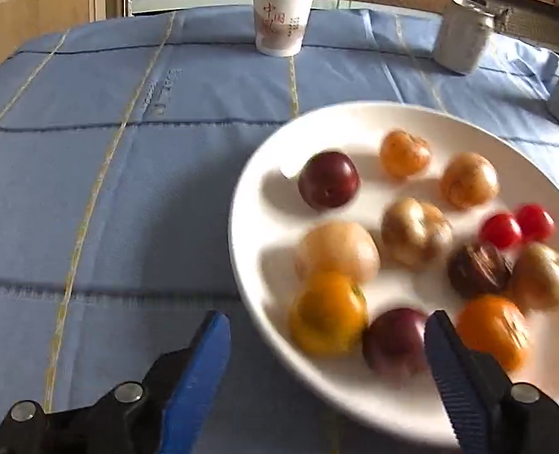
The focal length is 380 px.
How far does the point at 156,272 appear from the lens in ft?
0.743

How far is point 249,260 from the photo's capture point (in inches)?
7.88

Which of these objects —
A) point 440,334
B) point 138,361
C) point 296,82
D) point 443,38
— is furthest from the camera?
point 443,38

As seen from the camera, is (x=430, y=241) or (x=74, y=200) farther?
(x=74, y=200)

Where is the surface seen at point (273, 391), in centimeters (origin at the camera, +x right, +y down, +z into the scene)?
(-0.5, 8.6, 18.7)

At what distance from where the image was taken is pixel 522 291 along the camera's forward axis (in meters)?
0.193

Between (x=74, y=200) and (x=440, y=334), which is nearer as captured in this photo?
(x=440, y=334)

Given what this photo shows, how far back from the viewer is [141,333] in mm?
202

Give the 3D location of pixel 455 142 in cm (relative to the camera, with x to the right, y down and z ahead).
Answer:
(14.5, -7.1, 28.9)

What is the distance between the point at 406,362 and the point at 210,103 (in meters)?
0.278

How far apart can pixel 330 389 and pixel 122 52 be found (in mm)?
434

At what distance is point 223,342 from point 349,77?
34.7 centimetres

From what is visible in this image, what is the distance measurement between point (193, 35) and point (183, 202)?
0.925 feet

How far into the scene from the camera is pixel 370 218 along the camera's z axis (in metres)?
0.252

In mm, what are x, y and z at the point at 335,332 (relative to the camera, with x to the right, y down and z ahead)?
(24, 47, 166)

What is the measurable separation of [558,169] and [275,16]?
0.341m

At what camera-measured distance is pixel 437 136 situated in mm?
292

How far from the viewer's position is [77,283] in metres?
0.217

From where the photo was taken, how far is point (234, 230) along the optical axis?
200 millimetres

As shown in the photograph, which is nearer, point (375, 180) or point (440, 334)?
point (440, 334)

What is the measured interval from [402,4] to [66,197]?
1272 millimetres

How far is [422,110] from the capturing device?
11.47 inches

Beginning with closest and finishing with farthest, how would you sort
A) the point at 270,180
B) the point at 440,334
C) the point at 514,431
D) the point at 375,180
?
the point at 514,431 < the point at 440,334 < the point at 270,180 < the point at 375,180
